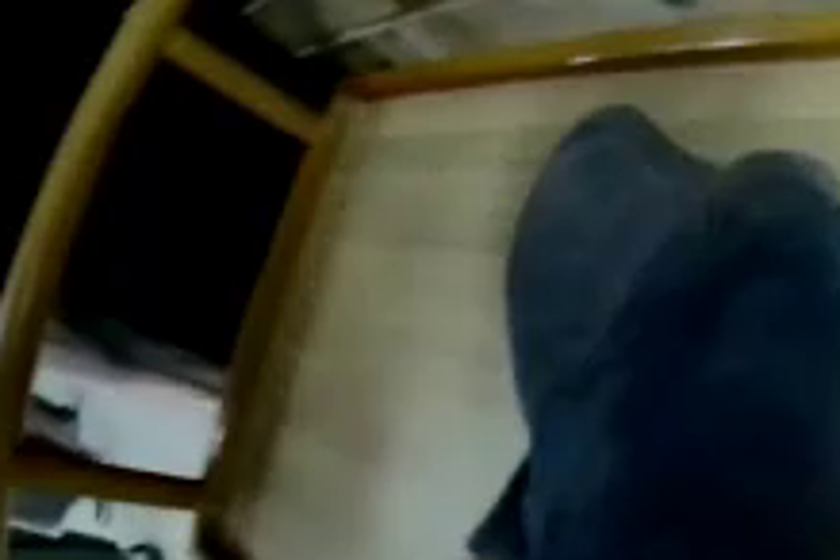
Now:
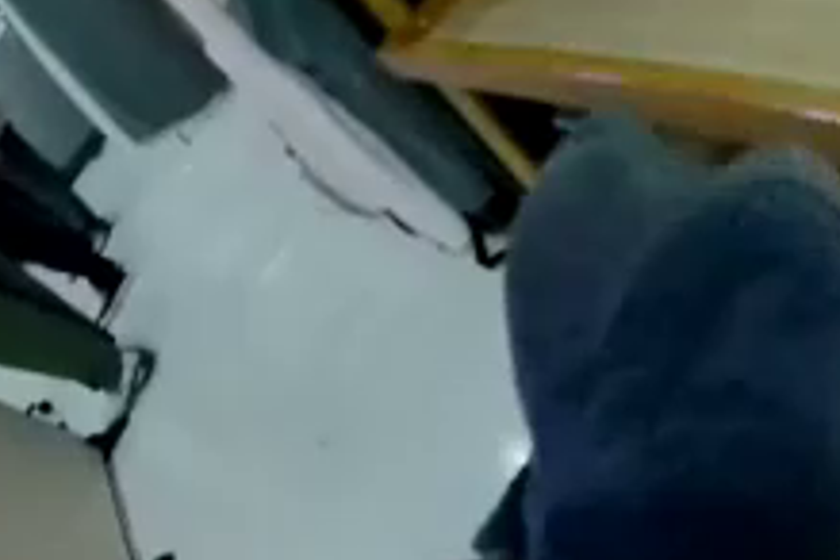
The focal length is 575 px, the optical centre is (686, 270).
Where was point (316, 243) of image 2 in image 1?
hidden
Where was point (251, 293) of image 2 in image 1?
hidden
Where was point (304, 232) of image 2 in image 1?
hidden
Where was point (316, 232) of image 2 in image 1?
hidden
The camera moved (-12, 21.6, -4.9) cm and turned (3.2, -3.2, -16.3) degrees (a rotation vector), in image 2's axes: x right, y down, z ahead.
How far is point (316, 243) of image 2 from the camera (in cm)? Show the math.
Match in image 1: hidden, so can't triangulate
Estimated depth ≈ 143.9 cm
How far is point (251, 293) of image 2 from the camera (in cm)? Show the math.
Match in image 1: hidden, so can't triangulate
Estimated depth ≈ 144.7 cm
